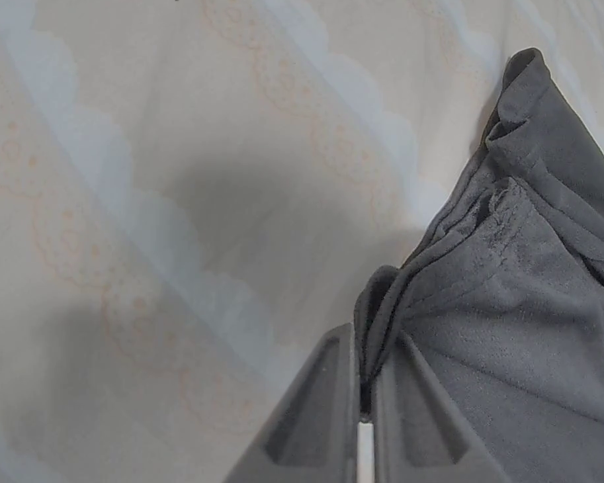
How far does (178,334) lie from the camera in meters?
0.094

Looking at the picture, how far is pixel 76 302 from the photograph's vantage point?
0.085 m

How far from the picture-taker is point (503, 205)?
121mm

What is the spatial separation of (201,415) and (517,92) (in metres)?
0.173

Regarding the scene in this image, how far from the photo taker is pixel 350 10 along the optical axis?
0.111 m

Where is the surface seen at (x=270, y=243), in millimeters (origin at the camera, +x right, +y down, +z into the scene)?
(-9, 1, 102)

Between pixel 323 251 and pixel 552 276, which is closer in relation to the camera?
pixel 323 251

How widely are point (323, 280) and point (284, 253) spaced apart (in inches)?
0.59

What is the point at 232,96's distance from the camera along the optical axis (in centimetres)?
9.8

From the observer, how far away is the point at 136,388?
8.9cm

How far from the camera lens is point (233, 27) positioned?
3.83 inches

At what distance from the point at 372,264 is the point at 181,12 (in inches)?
4.02

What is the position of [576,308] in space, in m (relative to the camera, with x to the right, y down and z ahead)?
(0.128, 0.039, 0.135)

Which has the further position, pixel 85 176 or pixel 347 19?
pixel 347 19

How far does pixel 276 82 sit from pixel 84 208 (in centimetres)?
6.7

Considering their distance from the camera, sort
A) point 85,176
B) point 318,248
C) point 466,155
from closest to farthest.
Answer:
point 85,176 → point 318,248 → point 466,155

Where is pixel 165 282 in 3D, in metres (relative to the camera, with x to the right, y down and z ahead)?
(-0.036, 0.012, 0.092)

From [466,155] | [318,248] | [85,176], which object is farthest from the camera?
[466,155]

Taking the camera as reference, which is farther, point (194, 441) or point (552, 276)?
point (552, 276)

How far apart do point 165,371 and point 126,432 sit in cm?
2.1

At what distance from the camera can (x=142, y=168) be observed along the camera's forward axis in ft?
0.296

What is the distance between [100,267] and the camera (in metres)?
0.087

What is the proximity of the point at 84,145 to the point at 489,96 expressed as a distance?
15.9 centimetres
